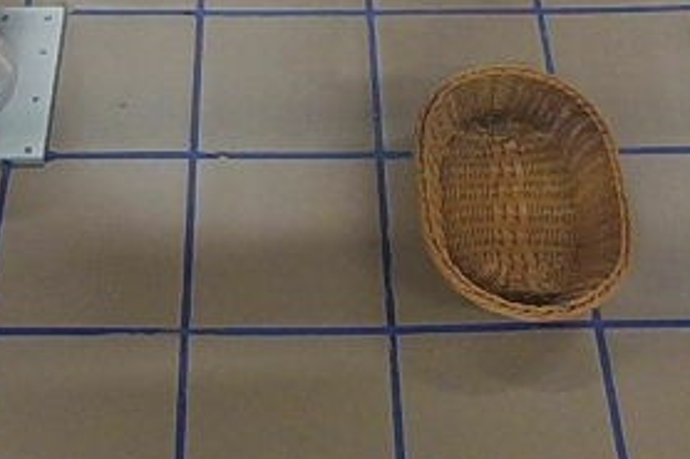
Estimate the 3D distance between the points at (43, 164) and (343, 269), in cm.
41.0
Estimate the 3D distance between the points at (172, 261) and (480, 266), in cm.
36.8
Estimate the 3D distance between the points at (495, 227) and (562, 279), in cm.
9.9
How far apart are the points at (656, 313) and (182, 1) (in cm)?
75.5
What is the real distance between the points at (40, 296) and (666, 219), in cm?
76.6
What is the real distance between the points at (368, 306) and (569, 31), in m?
0.511
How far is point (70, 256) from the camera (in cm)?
111.6
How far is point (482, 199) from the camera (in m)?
1.127
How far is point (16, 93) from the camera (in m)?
1.213
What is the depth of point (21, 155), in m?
1.179
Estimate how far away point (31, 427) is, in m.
1.009
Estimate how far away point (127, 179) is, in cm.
116.6
